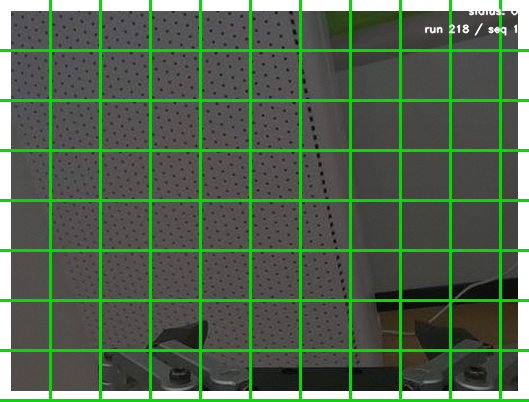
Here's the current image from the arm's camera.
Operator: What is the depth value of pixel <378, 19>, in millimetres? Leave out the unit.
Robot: 1097
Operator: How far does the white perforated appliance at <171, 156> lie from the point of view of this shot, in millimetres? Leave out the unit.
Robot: 732
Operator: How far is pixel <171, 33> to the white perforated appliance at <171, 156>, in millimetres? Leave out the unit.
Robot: 187
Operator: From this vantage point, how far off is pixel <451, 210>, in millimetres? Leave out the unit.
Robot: 1146
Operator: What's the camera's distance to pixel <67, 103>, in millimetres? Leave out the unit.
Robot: 758
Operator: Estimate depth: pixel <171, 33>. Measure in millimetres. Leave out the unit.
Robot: 685
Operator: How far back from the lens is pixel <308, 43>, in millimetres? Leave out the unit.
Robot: 655
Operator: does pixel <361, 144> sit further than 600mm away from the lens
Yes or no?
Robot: yes
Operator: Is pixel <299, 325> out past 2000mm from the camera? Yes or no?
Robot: no
